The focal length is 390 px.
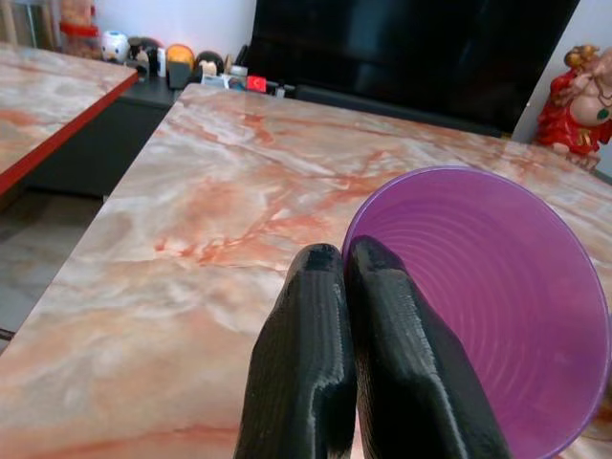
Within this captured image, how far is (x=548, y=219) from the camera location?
0.11 meters

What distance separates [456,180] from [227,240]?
265 mm

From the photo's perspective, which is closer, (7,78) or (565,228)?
(565,228)

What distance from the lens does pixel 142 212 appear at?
365 millimetres

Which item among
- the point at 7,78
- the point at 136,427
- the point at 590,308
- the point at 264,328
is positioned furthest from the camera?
the point at 7,78

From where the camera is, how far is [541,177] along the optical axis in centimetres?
74.2

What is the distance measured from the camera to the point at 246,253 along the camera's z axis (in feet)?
1.12

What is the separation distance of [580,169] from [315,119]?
2.002ft

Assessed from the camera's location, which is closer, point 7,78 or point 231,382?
point 231,382

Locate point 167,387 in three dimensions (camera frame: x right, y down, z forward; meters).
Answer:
(-0.081, 0.093, 0.220)

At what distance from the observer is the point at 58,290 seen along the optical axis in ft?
0.87

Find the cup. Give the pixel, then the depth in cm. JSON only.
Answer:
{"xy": [488, 297], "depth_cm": 13.0}

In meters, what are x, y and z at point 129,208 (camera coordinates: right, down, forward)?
(-0.171, -0.015, 0.365)

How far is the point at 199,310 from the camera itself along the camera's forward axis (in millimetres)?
274

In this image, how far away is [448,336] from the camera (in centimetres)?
6.3

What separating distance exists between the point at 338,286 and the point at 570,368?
0.244 ft

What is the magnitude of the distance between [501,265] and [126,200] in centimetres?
35.1

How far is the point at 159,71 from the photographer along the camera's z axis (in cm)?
133.3
